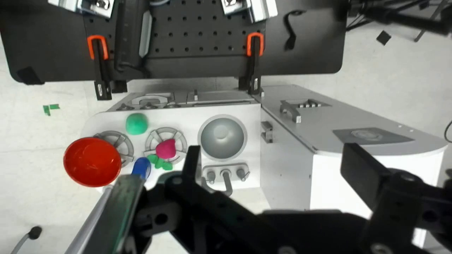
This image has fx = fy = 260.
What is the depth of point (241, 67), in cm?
44.9
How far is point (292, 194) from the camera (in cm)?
55.9
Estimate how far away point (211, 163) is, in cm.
86.5
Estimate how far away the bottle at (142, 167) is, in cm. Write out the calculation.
Real size ~ 5.4 cm
Edge pixels: (134, 163), (150, 171)
Size in pixels = sqrt((150 - 134)**2 + (171 - 163)**2) = 18 px
Distance = focal length * real size / size in pixels = 260 * 5.4 / 18 = 78.0 cm
